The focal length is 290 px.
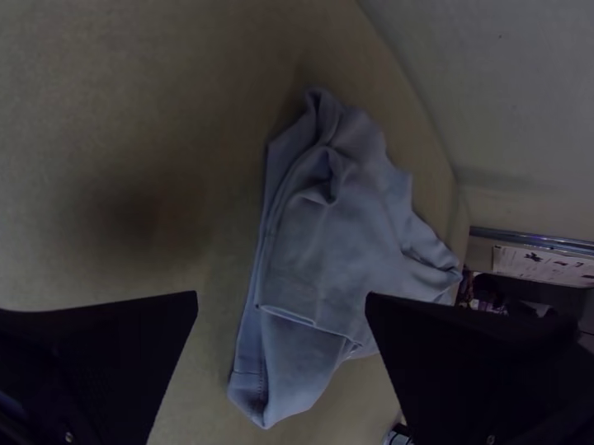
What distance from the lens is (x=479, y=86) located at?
0.305 m

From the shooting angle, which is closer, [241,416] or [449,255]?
[241,416]

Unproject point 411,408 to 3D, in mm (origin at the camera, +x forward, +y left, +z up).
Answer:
(68, -36, -56)

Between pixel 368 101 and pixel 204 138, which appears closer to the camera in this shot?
pixel 204 138

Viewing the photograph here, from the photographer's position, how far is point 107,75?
9.2cm

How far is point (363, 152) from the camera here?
21.4 centimetres

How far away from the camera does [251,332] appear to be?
6.68 inches

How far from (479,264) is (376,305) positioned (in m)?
2.096

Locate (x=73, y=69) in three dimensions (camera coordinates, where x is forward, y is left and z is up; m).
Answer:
(0.079, 0.093, 0.066)

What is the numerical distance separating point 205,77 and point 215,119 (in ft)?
0.077

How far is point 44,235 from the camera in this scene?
8.2 cm

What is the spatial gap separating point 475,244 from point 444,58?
1123mm

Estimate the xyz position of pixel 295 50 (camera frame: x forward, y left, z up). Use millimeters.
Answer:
(172, -1, 120)

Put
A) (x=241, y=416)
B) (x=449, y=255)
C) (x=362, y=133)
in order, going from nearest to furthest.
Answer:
(x=241, y=416), (x=362, y=133), (x=449, y=255)

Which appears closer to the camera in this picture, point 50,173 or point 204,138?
point 50,173

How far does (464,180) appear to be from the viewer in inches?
23.92

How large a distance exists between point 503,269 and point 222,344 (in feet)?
6.740

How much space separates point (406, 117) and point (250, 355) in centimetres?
32.2

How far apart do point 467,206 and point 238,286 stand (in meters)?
0.818

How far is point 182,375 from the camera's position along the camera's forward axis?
0.454 feet

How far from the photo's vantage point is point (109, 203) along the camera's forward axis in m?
0.103

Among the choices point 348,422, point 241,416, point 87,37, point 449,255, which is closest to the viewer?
point 87,37

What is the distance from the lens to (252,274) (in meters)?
0.169
